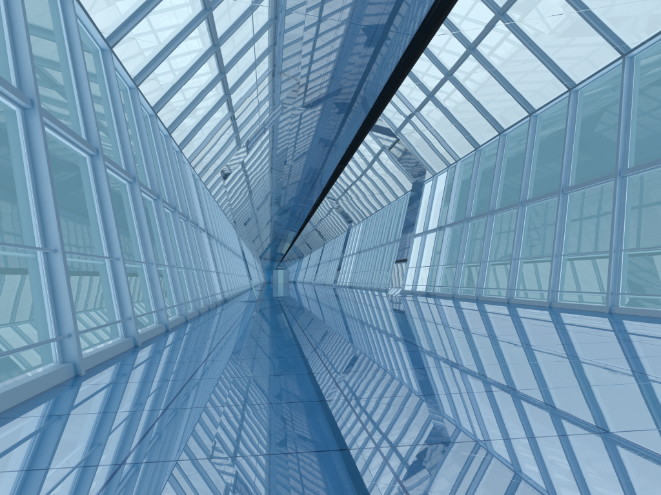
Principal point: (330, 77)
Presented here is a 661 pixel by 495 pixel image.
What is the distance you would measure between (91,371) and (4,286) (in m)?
24.2

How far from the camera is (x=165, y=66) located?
9744 millimetres

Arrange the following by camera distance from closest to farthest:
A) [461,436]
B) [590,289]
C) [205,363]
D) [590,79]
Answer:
[461,436], [205,363], [590,79], [590,289]

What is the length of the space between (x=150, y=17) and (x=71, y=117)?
2295 centimetres

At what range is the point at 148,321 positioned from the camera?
18.3 m

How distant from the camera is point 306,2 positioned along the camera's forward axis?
6703 millimetres

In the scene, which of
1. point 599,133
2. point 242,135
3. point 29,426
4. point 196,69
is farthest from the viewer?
point 599,133

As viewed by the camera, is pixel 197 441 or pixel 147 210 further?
pixel 147 210

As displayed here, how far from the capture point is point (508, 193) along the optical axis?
34648 millimetres

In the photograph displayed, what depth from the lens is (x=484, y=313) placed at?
9399 millimetres

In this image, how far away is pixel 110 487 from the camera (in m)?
1.89

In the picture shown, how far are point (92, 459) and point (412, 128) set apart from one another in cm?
1060

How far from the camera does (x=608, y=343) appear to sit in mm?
5161

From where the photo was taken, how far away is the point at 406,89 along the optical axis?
9.21 meters

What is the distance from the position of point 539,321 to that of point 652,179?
115 ft

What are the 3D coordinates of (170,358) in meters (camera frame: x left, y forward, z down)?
(1.49, 5.07, 2.61)

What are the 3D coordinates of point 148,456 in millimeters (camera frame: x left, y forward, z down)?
(737, 2207, 1534)

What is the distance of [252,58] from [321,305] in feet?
26.8

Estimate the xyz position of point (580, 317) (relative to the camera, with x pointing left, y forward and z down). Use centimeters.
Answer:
(-368, 805, 354)

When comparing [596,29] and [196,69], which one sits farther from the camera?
[196,69]

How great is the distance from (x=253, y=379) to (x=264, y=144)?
34.2 feet

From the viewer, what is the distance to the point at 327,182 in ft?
60.6

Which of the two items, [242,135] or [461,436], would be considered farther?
[242,135]
